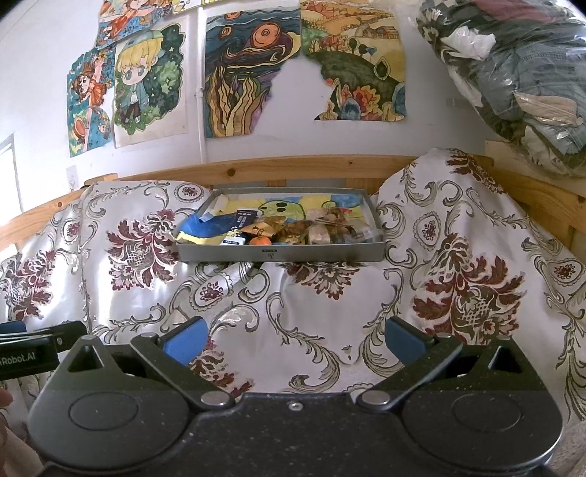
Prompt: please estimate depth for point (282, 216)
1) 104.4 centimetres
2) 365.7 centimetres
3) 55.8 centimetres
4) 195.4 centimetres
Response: 3

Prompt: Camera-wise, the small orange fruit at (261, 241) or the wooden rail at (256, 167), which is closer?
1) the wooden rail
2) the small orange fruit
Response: 2

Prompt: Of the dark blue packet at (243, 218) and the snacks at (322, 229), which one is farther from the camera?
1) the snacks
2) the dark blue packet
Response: 2

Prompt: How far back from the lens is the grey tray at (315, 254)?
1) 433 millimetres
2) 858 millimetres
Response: 1

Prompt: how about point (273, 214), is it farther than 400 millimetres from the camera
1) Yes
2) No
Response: 1

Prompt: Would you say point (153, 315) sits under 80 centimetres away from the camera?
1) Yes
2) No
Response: 1

